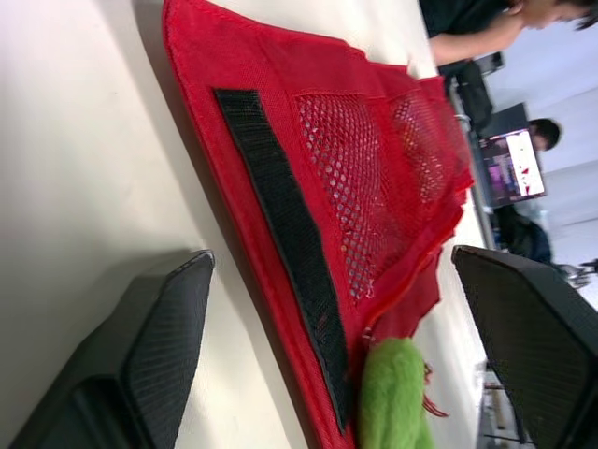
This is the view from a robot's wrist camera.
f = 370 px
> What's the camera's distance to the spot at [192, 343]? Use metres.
0.081 m
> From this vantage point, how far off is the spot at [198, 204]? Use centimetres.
10.4 cm
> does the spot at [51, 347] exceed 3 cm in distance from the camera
yep
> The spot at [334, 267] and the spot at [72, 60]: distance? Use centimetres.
9.8 cm
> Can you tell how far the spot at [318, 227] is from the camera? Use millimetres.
131 mm
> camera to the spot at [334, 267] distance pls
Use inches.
5.3 in
